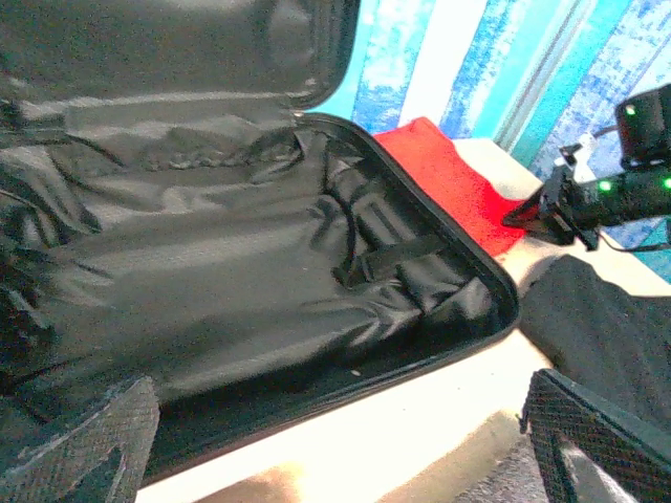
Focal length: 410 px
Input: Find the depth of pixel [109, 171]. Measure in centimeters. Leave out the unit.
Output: 39.2
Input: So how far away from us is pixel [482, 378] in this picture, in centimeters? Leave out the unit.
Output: 38.9
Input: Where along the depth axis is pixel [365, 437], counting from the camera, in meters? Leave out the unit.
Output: 0.323
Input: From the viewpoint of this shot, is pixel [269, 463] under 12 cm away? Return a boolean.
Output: false
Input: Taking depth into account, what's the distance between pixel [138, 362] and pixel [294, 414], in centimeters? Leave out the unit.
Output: 15.2
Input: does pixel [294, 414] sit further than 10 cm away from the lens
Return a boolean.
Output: true
